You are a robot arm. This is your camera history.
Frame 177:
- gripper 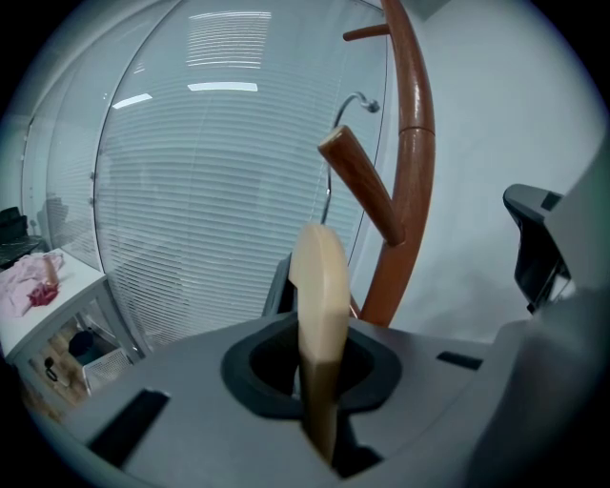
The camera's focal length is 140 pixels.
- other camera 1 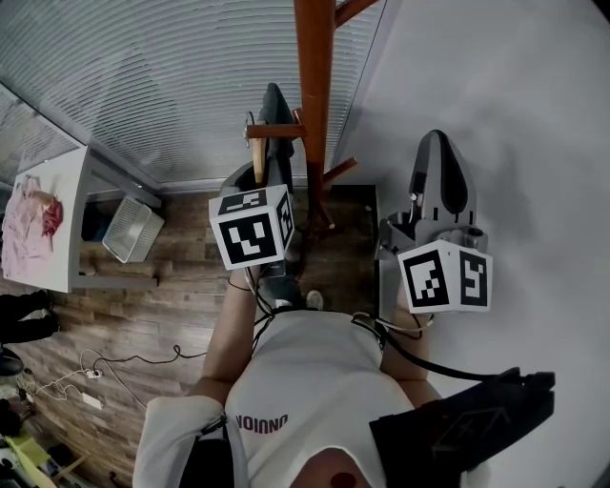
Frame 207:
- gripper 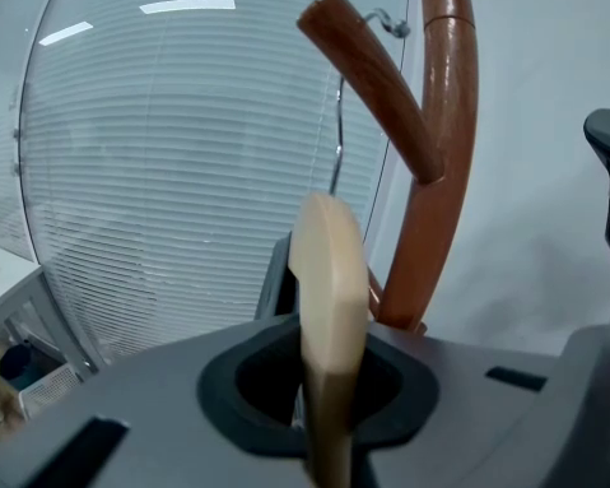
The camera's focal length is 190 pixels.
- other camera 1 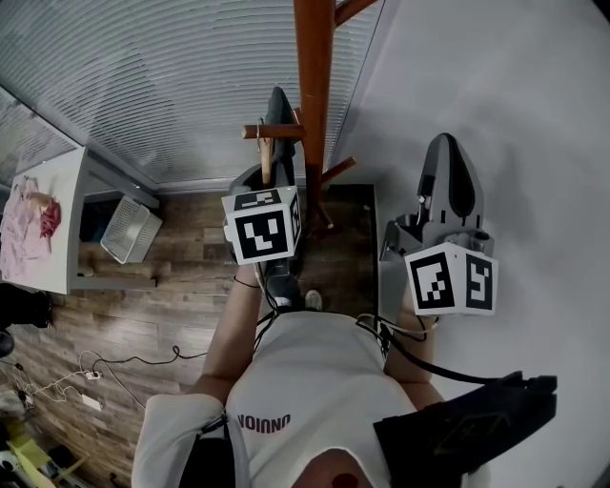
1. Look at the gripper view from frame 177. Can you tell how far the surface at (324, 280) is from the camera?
68 mm from the camera.
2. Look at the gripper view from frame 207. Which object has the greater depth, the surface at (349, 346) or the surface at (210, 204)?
the surface at (210, 204)
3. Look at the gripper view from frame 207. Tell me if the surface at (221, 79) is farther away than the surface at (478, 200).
Nope
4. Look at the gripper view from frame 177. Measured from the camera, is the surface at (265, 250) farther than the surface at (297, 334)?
Yep
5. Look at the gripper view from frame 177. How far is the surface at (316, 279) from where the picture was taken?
Its depth is about 74 mm.
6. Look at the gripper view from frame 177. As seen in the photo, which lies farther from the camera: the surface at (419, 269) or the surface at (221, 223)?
The surface at (419, 269) is more distant.
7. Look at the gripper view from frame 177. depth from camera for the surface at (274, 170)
Close to 372 mm.
